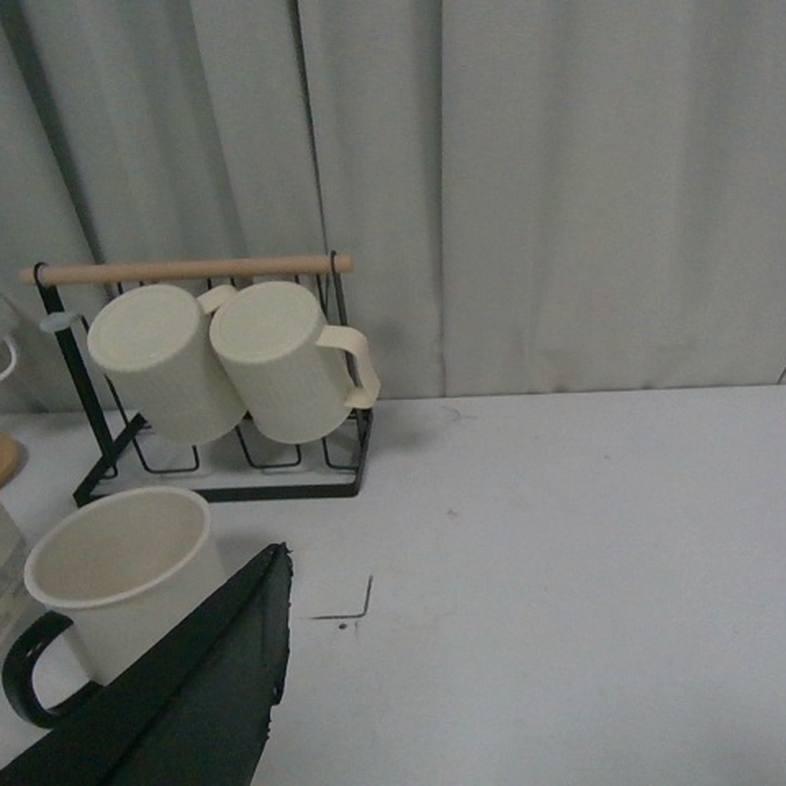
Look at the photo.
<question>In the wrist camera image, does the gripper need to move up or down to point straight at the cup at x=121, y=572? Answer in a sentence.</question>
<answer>To face the cup at x=121, y=572 head-on, the arm should shift in its camera frame down.</answer>
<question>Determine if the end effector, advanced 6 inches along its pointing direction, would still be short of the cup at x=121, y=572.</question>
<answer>Yes</answer>
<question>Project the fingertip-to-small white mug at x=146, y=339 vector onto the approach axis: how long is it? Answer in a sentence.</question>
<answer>Ignoring sideways offset, the small white mug at x=146, y=339 is ahead of the fingertips along the approach axis by 12.3 inches.</answer>
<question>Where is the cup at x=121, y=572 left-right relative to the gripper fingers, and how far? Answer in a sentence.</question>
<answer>The lateral offset of the cup at x=121, y=572 from the gripper fingertips is 9.0 inches left.</answer>
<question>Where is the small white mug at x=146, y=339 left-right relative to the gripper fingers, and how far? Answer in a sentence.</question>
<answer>The sideways correction needed to align the end effector with the small white mug at x=146, y=339 is 8.9 inches left.</answer>
